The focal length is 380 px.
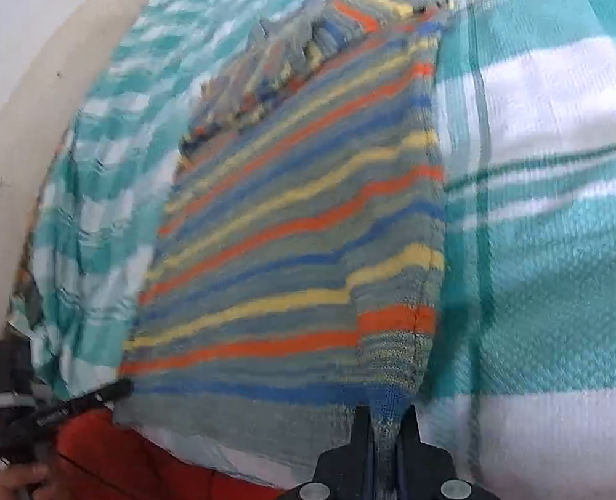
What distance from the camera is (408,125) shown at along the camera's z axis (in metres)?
0.174

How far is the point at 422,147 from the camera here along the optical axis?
0.522 ft

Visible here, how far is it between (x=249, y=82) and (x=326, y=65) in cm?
15.5

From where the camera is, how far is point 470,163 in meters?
0.149

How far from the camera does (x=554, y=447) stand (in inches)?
3.14

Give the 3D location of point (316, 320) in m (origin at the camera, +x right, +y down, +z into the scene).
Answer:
(0.003, 0.031, 0.163)

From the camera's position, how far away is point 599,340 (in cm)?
7.9

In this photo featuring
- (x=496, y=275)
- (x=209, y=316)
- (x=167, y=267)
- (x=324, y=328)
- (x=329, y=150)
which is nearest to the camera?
(x=496, y=275)

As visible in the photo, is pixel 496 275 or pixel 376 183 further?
pixel 376 183

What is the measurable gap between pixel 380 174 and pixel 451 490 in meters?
0.140

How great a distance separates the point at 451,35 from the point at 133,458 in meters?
0.523

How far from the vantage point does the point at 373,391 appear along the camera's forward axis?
0.381 feet

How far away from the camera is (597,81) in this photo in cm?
11.7

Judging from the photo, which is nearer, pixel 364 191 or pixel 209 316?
pixel 364 191

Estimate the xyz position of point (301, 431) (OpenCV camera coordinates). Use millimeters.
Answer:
(-5, 72, 140)

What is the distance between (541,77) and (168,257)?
35.1 centimetres

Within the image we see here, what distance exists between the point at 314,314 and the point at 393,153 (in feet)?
0.273

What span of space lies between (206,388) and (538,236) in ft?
0.642

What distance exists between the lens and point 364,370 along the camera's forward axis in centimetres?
12.9

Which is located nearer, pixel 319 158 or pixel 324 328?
pixel 324 328

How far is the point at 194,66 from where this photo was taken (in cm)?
70.6

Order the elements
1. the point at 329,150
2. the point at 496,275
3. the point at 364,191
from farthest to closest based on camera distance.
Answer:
1. the point at 329,150
2. the point at 364,191
3. the point at 496,275

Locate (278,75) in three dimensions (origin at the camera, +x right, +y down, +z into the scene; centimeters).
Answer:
(-3.7, -18.0, 36.1)
